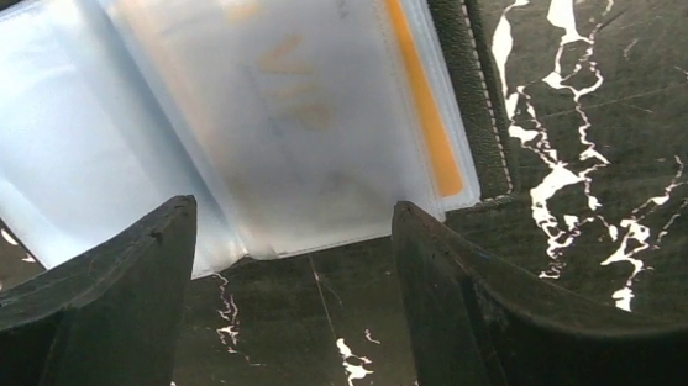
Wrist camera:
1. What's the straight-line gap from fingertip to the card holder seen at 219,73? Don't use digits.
four centimetres
